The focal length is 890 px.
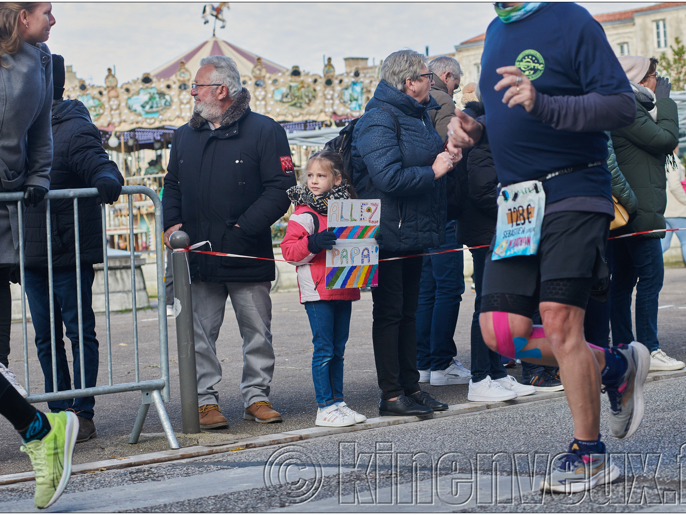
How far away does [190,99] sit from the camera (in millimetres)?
20976

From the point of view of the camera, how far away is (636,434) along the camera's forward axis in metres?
4.00

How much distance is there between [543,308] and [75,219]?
7.84ft

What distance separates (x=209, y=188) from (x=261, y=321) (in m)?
0.80

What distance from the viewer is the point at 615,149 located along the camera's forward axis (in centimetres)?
603

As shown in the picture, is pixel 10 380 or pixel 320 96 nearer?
pixel 10 380

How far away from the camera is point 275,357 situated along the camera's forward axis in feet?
24.3

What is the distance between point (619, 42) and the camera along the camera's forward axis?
64732 millimetres

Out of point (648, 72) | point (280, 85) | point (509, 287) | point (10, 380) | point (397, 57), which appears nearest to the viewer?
point (509, 287)

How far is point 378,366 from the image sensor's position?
195 inches

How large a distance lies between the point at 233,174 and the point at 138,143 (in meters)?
21.3

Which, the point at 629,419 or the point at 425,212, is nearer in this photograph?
the point at 629,419

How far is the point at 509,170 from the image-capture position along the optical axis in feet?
11.3

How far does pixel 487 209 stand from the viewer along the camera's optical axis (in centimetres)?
544

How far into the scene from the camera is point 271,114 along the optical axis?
2089cm

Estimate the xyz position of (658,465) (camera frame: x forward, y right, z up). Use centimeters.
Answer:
(340, 122, -80)

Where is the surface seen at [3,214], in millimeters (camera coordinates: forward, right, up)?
(4208, -1605, 205)

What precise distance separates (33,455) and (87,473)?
690 millimetres

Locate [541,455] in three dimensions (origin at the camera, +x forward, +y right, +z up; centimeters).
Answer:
(373, 84, -83)

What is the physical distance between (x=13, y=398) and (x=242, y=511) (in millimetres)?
945

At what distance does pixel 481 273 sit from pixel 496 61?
2.72 meters

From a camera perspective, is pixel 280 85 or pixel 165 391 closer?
pixel 165 391

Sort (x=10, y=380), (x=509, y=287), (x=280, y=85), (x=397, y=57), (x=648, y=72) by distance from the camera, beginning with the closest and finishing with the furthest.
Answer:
(x=509, y=287)
(x=10, y=380)
(x=397, y=57)
(x=648, y=72)
(x=280, y=85)
